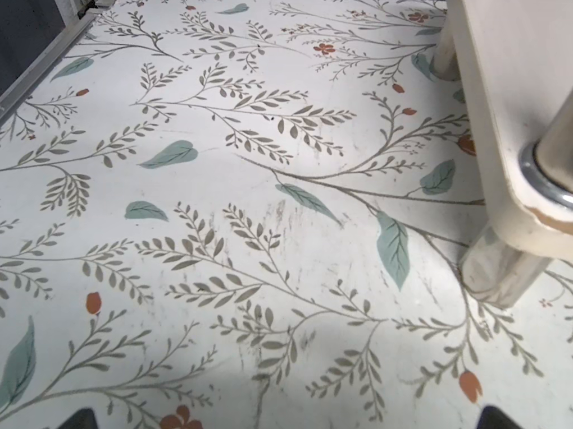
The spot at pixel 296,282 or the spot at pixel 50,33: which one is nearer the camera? The spot at pixel 296,282
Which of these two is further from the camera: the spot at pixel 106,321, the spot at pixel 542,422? The spot at pixel 106,321
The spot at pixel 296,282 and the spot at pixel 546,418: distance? Around 4.1 inches
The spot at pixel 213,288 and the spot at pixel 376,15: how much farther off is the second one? Around 5.8 inches
